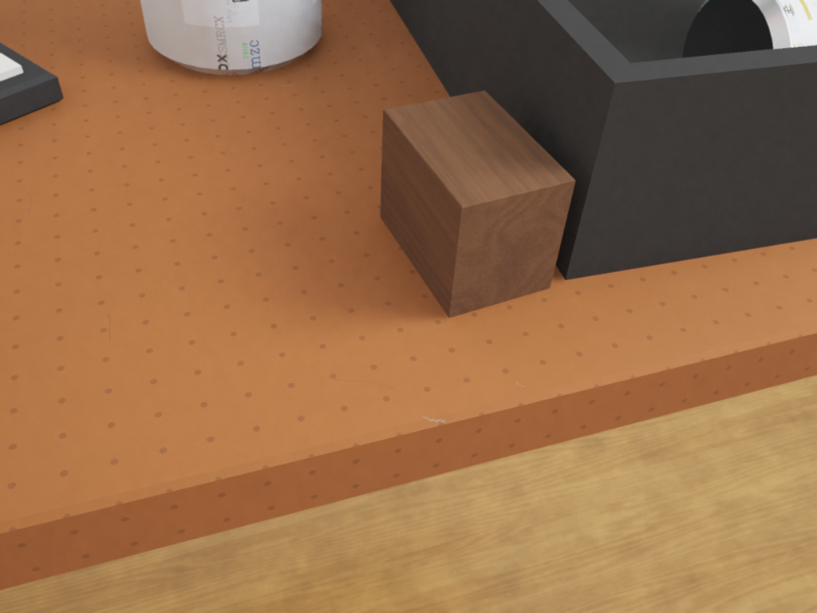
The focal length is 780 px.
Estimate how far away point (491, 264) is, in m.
0.25
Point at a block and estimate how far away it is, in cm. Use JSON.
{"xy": [471, 200], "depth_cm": 22.6}
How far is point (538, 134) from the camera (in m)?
0.27
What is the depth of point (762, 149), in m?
0.25
